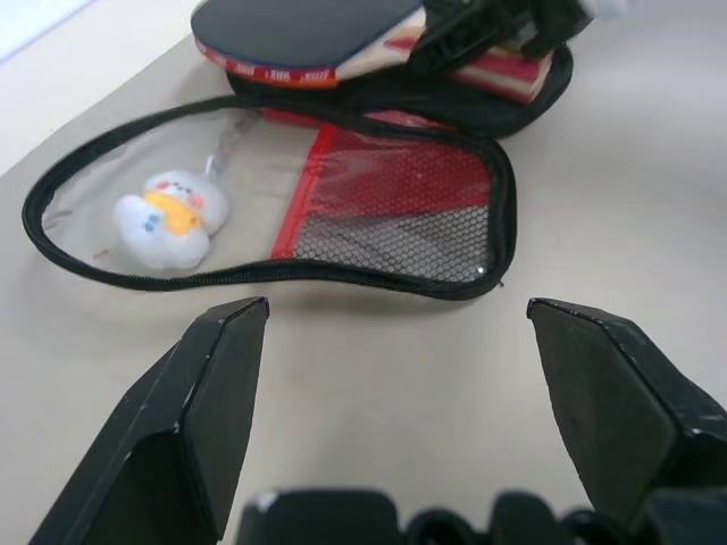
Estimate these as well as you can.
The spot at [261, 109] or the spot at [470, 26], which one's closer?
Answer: The spot at [470, 26], I think.
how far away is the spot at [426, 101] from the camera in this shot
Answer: I'd estimate 25.7 cm.
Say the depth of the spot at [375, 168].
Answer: Close to 24.7 cm.
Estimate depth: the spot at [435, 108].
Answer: Close to 25.3 cm.
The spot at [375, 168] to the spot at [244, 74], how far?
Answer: approx 9.8 cm
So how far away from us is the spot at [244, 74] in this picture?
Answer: About 26.2 cm from the camera.
